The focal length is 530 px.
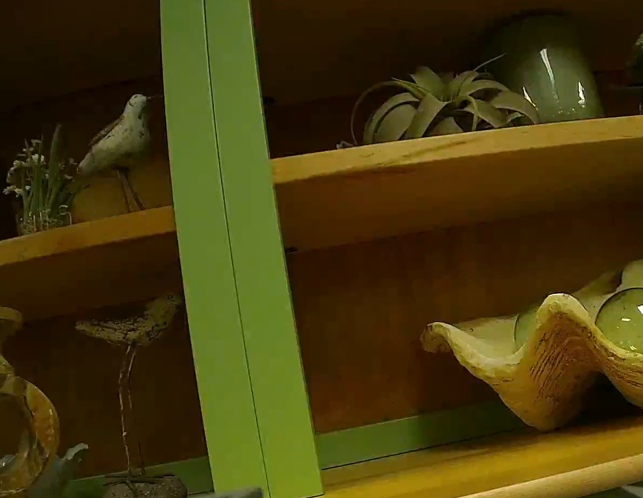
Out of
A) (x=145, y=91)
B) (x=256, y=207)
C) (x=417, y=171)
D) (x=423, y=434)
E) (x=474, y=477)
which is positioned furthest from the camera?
(x=145, y=91)

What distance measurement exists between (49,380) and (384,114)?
631mm

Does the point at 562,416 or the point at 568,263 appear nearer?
the point at 562,416

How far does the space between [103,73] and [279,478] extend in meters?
0.705

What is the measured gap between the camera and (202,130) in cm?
60.0

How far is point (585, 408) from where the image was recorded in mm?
582

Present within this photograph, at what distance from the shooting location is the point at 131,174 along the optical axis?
0.773 meters

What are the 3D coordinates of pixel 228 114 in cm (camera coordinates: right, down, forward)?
(-9.9, -14.2, 60.3)

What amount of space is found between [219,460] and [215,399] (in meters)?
0.058

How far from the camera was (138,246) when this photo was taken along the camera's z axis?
61.9cm

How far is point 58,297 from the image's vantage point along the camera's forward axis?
0.730 metres

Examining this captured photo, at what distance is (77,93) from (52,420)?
0.615m

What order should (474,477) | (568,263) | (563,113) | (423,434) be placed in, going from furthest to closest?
(568,263) → (423,434) → (563,113) → (474,477)

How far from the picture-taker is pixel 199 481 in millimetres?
727

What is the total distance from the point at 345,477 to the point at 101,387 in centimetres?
42.8

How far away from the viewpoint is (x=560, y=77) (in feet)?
2.304

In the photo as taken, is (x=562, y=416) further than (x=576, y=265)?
No

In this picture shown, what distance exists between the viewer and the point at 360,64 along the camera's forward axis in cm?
83.8

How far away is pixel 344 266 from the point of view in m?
0.826

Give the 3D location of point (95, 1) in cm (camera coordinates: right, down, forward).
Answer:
(-30.5, -33.2, 75.3)

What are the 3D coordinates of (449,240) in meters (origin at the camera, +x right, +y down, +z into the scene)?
(0.194, -0.020, 0.823)

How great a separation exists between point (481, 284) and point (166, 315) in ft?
1.475

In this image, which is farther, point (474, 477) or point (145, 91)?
point (145, 91)
